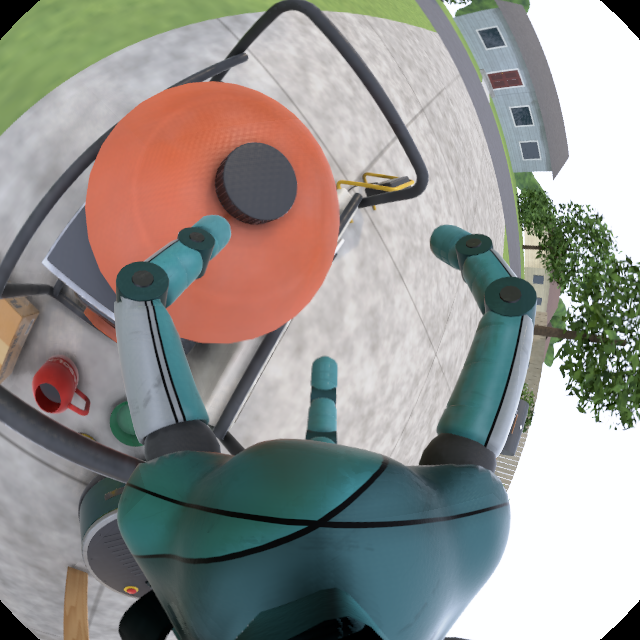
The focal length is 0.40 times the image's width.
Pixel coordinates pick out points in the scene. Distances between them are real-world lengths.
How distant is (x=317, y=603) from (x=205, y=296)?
0.801ft

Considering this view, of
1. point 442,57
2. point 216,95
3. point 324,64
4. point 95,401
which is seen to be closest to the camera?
point 216,95

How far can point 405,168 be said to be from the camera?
4.616 feet

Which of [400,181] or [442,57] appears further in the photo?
[442,57]

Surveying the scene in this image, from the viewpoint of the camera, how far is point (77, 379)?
430 millimetres

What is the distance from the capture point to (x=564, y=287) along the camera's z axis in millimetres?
12740

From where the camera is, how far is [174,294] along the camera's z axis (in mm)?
79

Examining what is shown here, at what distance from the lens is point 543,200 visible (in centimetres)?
1064.3

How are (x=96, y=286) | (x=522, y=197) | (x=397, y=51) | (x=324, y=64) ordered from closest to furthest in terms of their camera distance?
(x=96, y=286) → (x=324, y=64) → (x=397, y=51) → (x=522, y=197)

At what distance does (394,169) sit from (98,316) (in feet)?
5.168

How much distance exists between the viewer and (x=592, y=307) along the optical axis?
3943 millimetres

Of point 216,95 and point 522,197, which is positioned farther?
point 522,197

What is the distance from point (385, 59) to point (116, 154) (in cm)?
224.1

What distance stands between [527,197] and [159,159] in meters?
18.809

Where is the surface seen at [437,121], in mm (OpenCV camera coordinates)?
(1177, -1988, 1835)

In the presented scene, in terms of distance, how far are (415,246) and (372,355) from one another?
785 mm

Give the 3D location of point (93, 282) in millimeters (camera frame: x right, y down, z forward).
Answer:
(-274, -45, 223)

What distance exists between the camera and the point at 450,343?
2.283 meters

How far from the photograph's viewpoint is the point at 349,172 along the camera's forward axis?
1057mm

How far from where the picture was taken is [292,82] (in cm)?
76.2

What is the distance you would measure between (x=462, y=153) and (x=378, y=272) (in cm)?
263.3

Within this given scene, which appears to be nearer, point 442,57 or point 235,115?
point 235,115

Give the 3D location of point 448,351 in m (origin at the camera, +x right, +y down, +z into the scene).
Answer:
(1.250, 0.306, 2.268)
